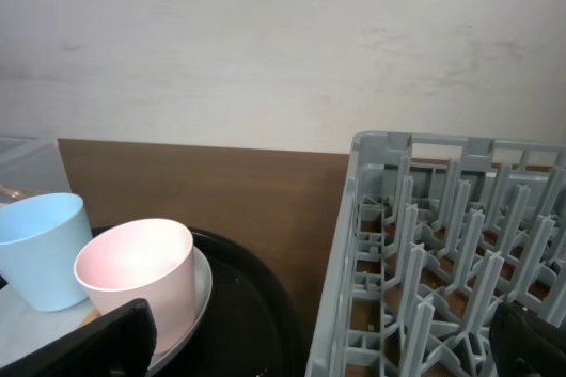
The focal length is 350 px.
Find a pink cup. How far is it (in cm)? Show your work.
Location: (134, 263)
Endpoints: (104, 231), (193, 320)
Size in the image = sqrt((193 - 104)^2 + (320 - 231)^2) = 126 px
Physical size ≈ 9.5 cm
Depth = focal length * physical size / size in the image = 350 * 9.5 / 126 = 26.4 cm
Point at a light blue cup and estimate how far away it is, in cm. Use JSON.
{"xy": [32, 251], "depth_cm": 25.6}
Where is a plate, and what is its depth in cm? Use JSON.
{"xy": [17, 329], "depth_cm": 28.6}
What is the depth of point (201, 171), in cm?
56.3
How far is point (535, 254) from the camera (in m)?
0.292
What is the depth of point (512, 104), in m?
0.548
